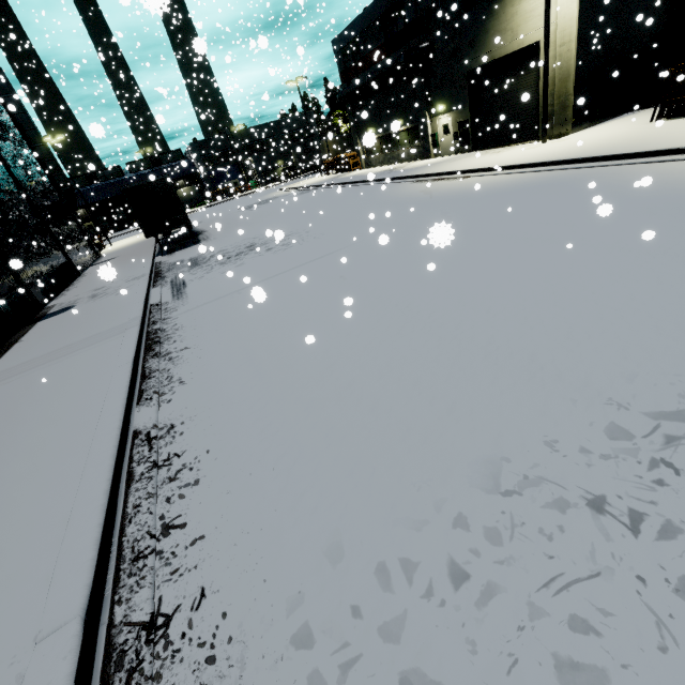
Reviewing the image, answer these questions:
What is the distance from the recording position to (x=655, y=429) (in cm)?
299

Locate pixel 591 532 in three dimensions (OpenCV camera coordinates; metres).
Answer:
(1.78, 1.36, 2.45)

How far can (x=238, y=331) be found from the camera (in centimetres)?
743

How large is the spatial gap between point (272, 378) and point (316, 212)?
16.2m

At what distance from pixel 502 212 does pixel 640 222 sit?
360cm

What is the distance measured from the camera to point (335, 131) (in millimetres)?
66688

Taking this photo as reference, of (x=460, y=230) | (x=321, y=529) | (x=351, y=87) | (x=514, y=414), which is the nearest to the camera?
(x=321, y=529)

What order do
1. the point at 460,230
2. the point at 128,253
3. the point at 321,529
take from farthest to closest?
the point at 128,253
the point at 460,230
the point at 321,529

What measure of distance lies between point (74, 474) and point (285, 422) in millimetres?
2593

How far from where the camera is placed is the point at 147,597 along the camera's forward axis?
9.34 feet

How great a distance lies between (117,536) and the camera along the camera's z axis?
3.43m

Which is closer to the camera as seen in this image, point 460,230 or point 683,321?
point 683,321

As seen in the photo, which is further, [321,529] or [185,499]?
[185,499]

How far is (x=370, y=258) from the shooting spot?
30.9 ft

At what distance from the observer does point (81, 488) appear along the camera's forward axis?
12.6 ft

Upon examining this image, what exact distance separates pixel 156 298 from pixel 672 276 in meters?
13.0

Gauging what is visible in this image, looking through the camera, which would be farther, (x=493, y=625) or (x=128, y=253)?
(x=128, y=253)

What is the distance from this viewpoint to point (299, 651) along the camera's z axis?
7.57 feet

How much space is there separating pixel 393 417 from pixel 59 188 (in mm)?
27653

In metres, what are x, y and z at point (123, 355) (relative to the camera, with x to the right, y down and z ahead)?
(-4.55, 0.28, 7.12)

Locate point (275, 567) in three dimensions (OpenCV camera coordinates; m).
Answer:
(-0.55, 1.86, 2.82)

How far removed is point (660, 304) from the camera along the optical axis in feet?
14.6

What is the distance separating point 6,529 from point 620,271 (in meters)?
8.73
